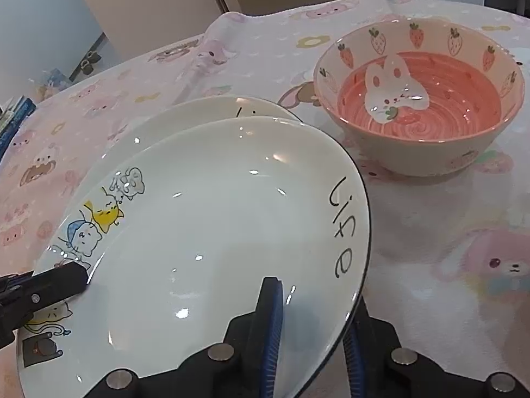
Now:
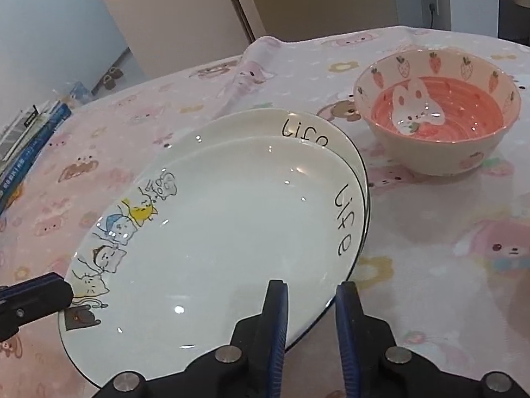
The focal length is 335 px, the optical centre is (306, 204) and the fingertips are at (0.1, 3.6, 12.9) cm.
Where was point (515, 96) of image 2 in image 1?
[517, 78]
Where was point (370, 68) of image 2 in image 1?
[336, 44]
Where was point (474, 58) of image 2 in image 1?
[464, 30]
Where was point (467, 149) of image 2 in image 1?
[460, 148]
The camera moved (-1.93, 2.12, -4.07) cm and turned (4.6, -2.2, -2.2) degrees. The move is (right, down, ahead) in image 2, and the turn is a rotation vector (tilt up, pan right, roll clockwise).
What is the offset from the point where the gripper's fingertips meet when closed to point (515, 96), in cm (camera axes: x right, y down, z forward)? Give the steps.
Same point in image 1: (517, 78)
Lens distortion: too large to triangulate
Estimated depth: about 19.4 cm
Right of the camera: about 14.8 cm
Down from the camera: about -7.6 cm
From the fingertips = (right, down, depth) - fingertips = (14.8, -7.6, 19.4) - (0.1, 3.6, 12.9) = (14.7, -11.2, 6.5) cm
Would closing now pinch that exact spot? no
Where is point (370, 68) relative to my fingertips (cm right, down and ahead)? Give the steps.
Same point in image 1: (336, 44)
Lens distortion: too large to triangulate
Estimated depth: about 24.9 cm
Right of the camera: about 5.1 cm
Down from the camera: about -10.9 cm
From the fingertips = (right, down, depth) - fingertips = (5.1, -10.9, 24.9) - (0.1, 3.6, 12.9) = (5.0, -14.5, 12.0) cm
Would closing now pinch that exact spot? no
